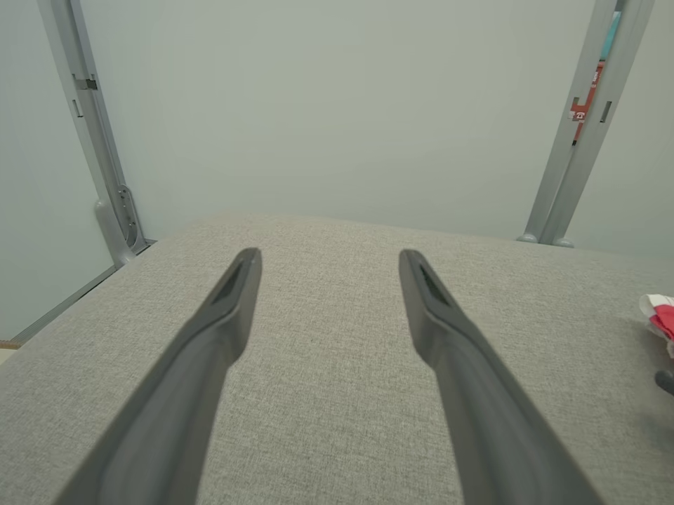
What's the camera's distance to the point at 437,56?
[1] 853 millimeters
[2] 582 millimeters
2
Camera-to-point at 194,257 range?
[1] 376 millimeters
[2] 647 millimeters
1
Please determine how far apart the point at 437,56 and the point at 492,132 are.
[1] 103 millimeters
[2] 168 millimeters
2
